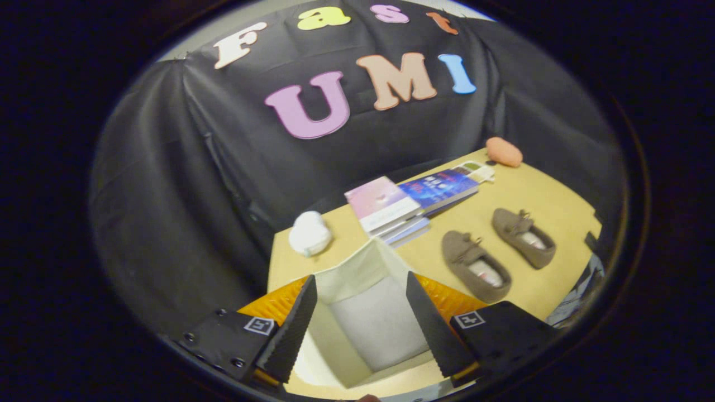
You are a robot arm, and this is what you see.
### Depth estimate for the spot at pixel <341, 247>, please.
about 57.3 cm

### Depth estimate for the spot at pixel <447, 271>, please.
about 36.9 cm

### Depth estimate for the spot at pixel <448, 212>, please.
about 53.0 cm

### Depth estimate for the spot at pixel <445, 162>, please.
about 91.8 cm

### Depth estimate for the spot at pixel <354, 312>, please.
about 34.7 cm

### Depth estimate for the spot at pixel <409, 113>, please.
about 71.4 cm

